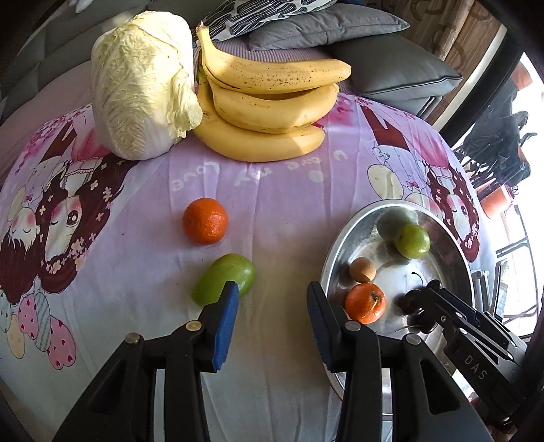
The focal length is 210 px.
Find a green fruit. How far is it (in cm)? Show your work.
Location: (235, 267)
Edges: (194, 285), (254, 270)
Apparent span = sqrt((254 - 194)^2 + (285 - 270)^2) = 62 px
True span: about 4.8 cm
Depth = focal length * true span / apparent span = 210 * 4.8 / 62 = 16.3 cm
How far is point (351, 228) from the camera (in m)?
0.174
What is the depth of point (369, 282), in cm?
17.4
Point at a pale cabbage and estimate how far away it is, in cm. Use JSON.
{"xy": [146, 106], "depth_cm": 12.5}
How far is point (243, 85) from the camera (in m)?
0.163
